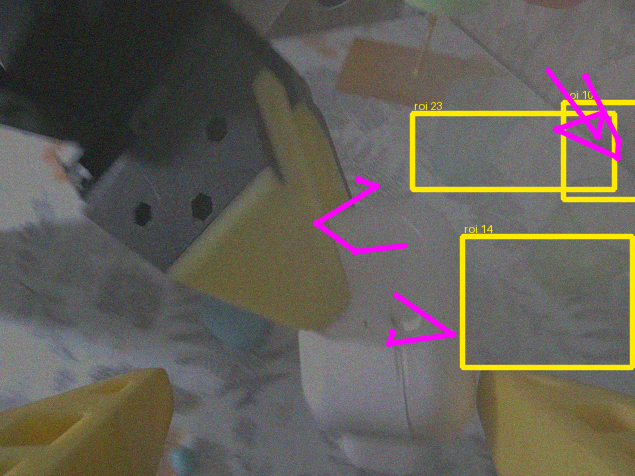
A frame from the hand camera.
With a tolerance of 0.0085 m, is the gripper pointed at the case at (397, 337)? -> No.
